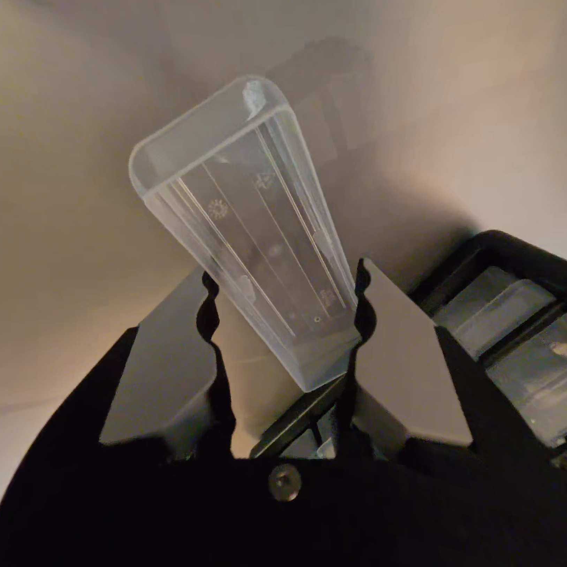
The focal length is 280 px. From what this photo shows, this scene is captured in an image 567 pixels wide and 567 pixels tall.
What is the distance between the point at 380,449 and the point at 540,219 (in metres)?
0.216

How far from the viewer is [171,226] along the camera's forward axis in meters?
0.137

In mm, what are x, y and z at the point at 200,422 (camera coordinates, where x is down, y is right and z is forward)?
(34, -20, 68)

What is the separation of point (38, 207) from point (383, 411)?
6.04 inches

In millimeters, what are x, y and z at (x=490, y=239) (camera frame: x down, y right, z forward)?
(-26, 124, 167)

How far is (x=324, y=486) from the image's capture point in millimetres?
48

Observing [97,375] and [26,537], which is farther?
[97,375]

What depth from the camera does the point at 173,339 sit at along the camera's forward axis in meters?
0.084

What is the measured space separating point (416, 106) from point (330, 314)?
111 mm

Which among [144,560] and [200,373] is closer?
[144,560]

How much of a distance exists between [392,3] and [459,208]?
0.361 ft

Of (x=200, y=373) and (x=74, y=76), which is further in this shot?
(x=74, y=76)

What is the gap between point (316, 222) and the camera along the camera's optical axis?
0.134 meters

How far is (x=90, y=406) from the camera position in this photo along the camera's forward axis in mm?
66

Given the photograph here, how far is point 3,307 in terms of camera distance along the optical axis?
14.1cm

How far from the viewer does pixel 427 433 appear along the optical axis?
6.0cm

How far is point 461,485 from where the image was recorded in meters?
0.051

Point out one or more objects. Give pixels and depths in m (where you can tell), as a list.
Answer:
- clear plastic drawer [238, 228]
- beige table [61, 134]: 0.111 m
